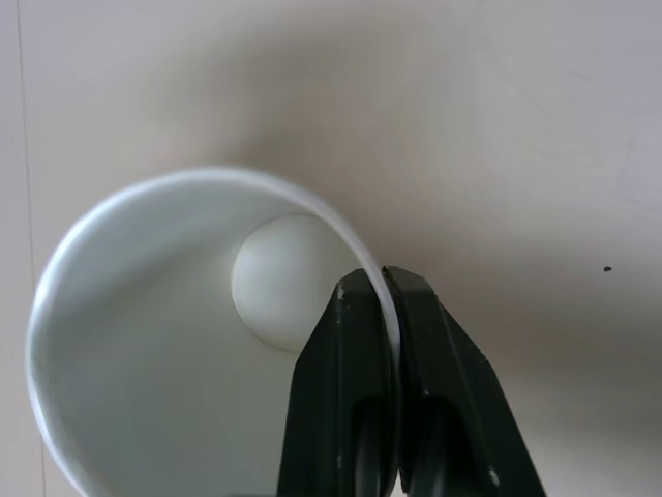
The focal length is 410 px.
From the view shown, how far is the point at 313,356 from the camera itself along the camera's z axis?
6.5 cm

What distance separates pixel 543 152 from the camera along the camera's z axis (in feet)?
0.453

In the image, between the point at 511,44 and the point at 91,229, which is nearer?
the point at 91,229

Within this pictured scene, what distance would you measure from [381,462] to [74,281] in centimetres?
6.1

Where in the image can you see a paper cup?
[156, 342]

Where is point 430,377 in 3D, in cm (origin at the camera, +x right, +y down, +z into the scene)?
(1.5, 1.9, 6.1)

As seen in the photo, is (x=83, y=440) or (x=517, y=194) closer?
(x=83, y=440)

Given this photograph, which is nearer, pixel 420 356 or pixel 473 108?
pixel 420 356

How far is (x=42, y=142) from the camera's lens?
0.234m

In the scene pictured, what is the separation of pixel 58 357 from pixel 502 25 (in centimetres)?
16.1

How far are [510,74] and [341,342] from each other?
0.123 metres

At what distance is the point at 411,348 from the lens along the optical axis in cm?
6.5

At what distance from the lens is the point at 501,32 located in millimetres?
140

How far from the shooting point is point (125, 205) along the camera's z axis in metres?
0.070

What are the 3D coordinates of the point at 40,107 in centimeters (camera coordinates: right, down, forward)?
(-16.8, -8.3, 23.3)

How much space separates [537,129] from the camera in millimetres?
138

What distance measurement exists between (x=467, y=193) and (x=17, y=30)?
10.70 inches

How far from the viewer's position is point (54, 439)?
0.226 feet
